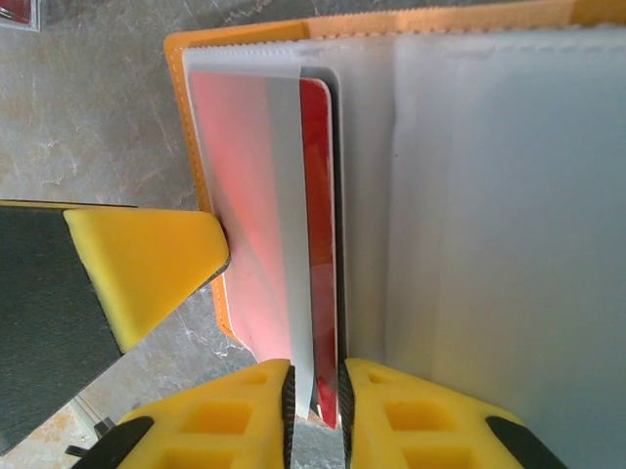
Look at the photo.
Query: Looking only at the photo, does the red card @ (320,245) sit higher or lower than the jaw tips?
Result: higher
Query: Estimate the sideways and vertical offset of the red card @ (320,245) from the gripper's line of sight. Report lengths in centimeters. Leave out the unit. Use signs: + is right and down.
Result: (+0.0, -3.5)
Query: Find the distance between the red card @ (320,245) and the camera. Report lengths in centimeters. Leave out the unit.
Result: 8.0
